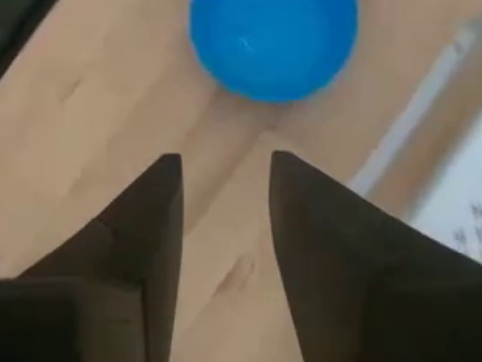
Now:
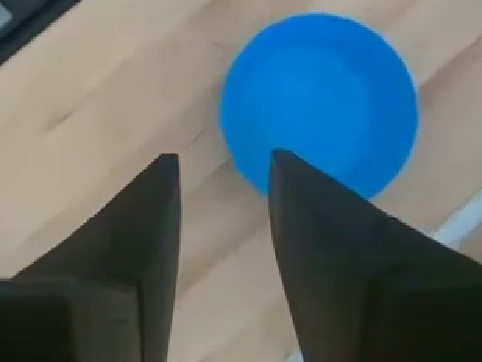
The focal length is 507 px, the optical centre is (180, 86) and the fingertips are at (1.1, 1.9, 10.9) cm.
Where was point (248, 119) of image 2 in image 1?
[221, 46]
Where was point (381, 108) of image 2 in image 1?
[327, 8]
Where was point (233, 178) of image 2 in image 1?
[224, 102]
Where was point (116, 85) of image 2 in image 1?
[109, 49]
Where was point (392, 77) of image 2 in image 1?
out of view
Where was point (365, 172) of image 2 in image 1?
[324, 64]
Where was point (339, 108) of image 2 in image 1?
[295, 18]
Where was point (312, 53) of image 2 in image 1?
out of view
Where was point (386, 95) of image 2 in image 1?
out of view
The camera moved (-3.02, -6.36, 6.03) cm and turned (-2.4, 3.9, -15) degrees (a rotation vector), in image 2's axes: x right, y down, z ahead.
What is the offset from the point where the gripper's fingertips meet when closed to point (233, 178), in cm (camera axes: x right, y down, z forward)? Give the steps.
Same point in image 1: (224, 102)
Lens distortion: small
With the camera's turn undone = (224, 102) rotated by (2.4, -3.9, 15) degrees = (187, 87)
Shift in y = 87 - 178 = -91 px
Pixels from centre = 87 - 86 = 1 px
Depth = (focal length · move down - pixels from centre · move ahead) / shift = (507 · (-6.36) - 1 · 6.03) / (-91) = (-3224.52 - 6.03) / (-91) = -3230.55 / (-91) = 35.5 cm
Right of the camera = (x - centre x) · depth / focal length = (233 - 180) · 35.5 / 507 = 3.7 cm
Down from the camera = (y - centre y) · depth / focal length = (178 - 86) · 35.5 / 507 = 6.4 cm
Offset = (right, down, depth) - fingertips = (3.7, 6.4, 35.5) - (1.1, 1.9, 10.9) = (2.6, 4.5, 24.6) cm
Between the fingers? no
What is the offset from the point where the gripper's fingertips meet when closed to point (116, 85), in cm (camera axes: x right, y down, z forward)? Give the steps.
Same point in image 1: (109, 49)
Lens distortion: small
With the camera's turn undone = (109, 49) rotated by (2.4, -3.9, 15) degrees = (88, 5)
Shift in y = 5 - 85 = -80 px
Pixels from centre = 5 - 86 = -81 px
Depth = (focal length · move down - pixels from centre · move ahead) / shift = (507 · (-6.36) - (-81) · 6.03) / (-80) = (-3224.52 - (-488.43)) / (-80) = -2736.09 / (-80) = 34.2 cm
Right of the camera = (x - centre x) · depth / focal length = (116 - 180) · 34.2 / 507 = -4.3 cm
Down from the camera = (y - centre y) · depth / focal length = (85 - 86) · 34.2 / 507 = -0.1 cm
Offset = (right, down, depth) - fingertips = (-4.3, -0.1, 34.2) - (1.1, 1.9, 10.9) = (-5.4, -2.0, 23.3) cm
Between the fingers? no
